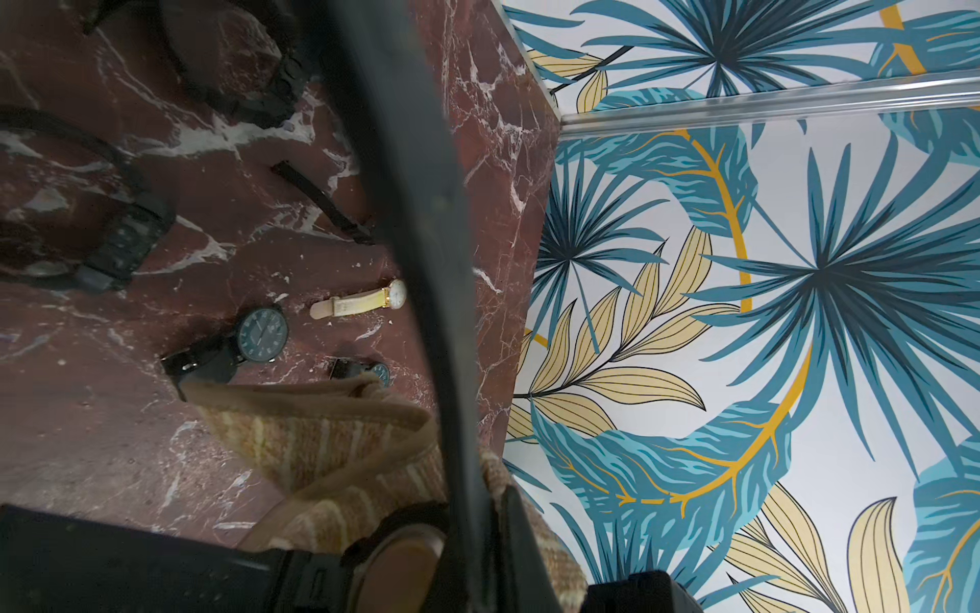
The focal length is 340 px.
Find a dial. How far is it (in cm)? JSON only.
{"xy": [263, 330], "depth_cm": 26.1}
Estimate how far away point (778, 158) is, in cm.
58.8
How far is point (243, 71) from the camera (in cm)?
23.5
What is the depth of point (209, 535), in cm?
26.1
